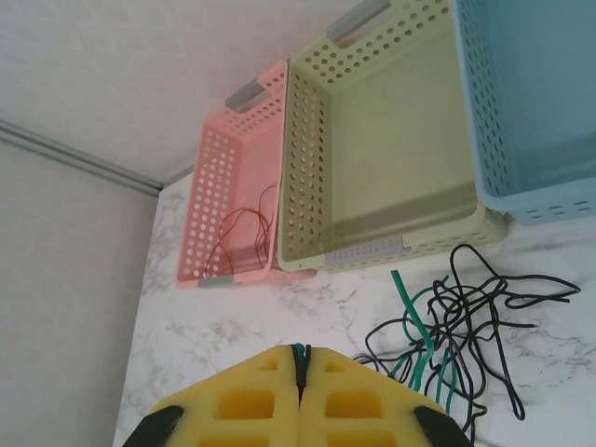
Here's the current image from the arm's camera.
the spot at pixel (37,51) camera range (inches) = 21
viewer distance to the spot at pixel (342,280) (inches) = 17
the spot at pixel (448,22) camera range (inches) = 16
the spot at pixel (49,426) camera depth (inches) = 27
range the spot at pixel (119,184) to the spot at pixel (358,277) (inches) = 28
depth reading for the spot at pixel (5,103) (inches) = 26
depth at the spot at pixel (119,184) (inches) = 35
